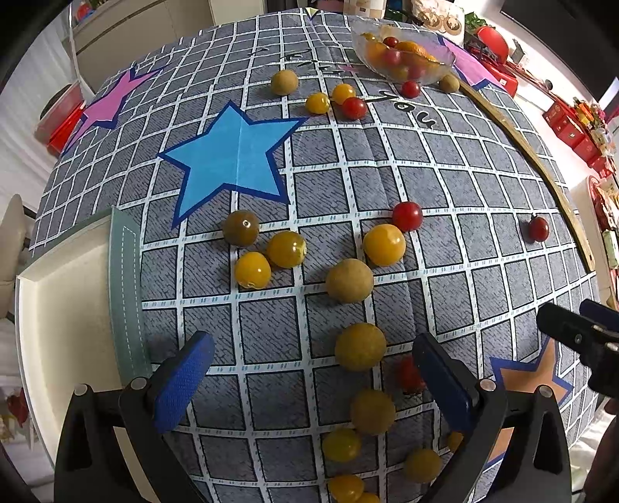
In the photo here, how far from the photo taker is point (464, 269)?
0.469ft

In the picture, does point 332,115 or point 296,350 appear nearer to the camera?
point 296,350

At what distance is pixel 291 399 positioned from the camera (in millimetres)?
122

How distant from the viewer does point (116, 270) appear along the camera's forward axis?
0.373ft

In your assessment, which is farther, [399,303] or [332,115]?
[332,115]

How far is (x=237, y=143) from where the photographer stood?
6.70 inches

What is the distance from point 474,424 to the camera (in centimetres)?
4.7

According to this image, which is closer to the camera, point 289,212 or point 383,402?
point 383,402

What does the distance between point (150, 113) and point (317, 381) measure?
1.028 ft

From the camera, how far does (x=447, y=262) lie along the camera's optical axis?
14.4 cm

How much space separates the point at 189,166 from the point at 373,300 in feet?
0.57

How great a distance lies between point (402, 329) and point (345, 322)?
3.5 centimetres

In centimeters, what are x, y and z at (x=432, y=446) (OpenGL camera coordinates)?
(8.1, -12.3, -11.0)

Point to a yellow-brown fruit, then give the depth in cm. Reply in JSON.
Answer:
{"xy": [359, 346], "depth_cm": 11.2}

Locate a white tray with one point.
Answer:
(65, 309)

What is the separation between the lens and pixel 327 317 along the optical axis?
13.6cm

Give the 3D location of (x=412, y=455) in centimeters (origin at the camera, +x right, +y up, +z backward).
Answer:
(6.4, -12.2, -10.5)

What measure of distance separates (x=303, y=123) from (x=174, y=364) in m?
0.19

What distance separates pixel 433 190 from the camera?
159 millimetres
